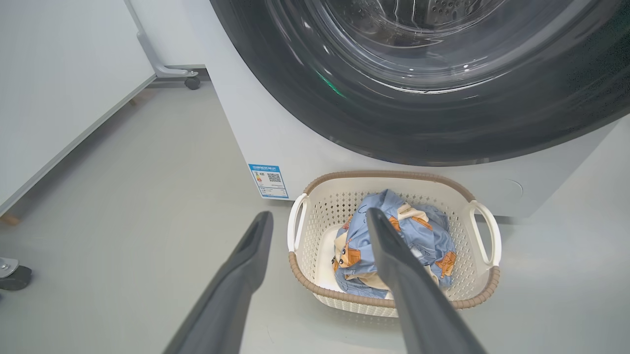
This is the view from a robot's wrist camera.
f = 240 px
How far is the washing machine at x=266, y=142 located from point x=320, y=149 in cm?
Around 9.9 cm
Let me know the depth of point x=575, y=253. [cm]
Around 44.3 cm
What's the depth to the washing machine at x=266, y=142 in cm?
Around 44.8 cm
Camera-to-point x=254, y=43 range in cm?
Around 29.5 cm
Would you say point x=340, y=137 or point x=320, y=149 is farther from the camera?
Point x=320, y=149
I'd like the distance from the camera to point x=454, y=152. [cm]
Around 34.3 cm
Depth to point x=362, y=75, please. [cm]
Around 32.0 cm
Estimate depth: point x=532, y=235. [cm]
Around 47.6 cm
